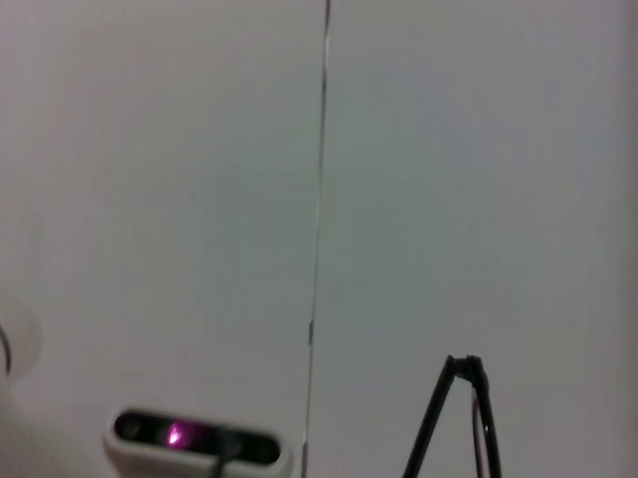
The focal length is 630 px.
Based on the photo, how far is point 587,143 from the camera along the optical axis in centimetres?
76.9

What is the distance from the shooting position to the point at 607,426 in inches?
29.50

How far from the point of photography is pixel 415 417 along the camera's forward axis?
74.5 centimetres

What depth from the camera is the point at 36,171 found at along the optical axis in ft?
2.480

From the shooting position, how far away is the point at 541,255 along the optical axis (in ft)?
2.489

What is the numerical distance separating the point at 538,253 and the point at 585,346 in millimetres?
122

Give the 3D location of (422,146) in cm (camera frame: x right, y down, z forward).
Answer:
(12.4, -11.1, 76.1)

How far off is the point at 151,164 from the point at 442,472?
0.506m

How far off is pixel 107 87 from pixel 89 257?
0.203m

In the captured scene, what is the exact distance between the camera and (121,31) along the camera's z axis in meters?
0.768

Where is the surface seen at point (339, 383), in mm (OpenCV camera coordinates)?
(24, 170, 748)

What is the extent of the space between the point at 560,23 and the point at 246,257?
0.477 m

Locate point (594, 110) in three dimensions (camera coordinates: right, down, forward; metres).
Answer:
(0.332, -0.155, 0.772)

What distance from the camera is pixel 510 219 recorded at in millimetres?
760

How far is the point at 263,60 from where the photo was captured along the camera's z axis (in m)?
0.765

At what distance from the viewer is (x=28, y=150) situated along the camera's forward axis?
75.6 cm

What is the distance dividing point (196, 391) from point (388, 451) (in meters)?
0.235

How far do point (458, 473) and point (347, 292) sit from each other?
25.3 cm
